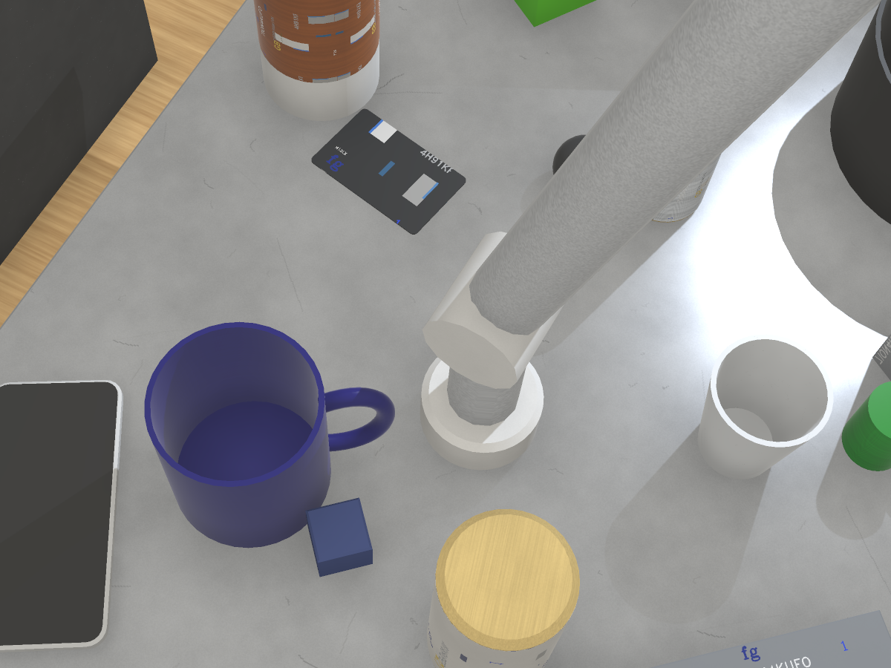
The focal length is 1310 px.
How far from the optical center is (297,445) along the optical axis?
0.742 metres

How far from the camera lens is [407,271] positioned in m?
0.800

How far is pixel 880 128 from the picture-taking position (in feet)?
2.579

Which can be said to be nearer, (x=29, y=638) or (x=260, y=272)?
(x=29, y=638)

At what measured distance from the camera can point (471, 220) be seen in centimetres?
81.8

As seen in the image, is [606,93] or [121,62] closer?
[606,93]

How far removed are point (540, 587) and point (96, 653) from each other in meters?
0.253

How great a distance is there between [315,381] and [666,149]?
0.274m

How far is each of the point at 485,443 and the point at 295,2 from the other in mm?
272

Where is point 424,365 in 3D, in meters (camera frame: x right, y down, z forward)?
(-0.012, 0.019, 0.772)

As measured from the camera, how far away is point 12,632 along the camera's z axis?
684mm

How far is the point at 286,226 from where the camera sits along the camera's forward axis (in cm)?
81.0

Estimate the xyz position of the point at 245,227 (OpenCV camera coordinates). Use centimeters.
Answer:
(-12.3, -6.6, 80.8)

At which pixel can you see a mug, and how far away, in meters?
(249, 430), 0.745 meters

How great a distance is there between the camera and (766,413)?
75.6cm

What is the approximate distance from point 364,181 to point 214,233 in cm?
9.9

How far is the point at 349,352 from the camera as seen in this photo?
2.538 feet

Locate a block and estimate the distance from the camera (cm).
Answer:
(339, 536), 69.3 cm

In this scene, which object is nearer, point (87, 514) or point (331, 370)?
point (87, 514)
